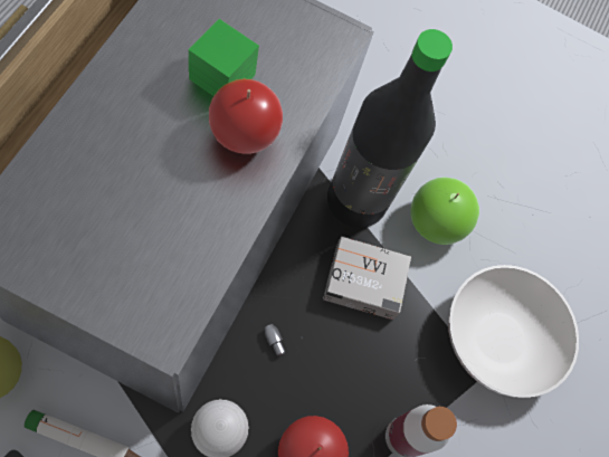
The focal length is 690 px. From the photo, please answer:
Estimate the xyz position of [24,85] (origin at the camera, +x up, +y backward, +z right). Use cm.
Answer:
(13.8, -67.2, -27.1)

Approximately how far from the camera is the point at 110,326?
54.2cm

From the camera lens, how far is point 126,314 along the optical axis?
547mm

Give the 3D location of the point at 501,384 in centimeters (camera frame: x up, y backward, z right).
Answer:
(-17.3, -76.2, 21.8)

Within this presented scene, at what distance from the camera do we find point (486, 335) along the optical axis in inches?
31.29

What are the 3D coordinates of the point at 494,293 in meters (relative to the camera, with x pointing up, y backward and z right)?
(-0.076, -0.810, 0.223)

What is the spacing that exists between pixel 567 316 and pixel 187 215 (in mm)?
458

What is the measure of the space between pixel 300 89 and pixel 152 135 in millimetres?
144

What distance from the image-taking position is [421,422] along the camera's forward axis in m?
0.641

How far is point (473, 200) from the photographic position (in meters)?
0.789

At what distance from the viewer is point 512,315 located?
2.654ft

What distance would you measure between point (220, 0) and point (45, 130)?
21.4cm

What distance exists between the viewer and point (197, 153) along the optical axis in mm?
611

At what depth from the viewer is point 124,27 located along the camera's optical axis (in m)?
0.651

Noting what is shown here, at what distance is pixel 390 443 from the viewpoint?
722 millimetres
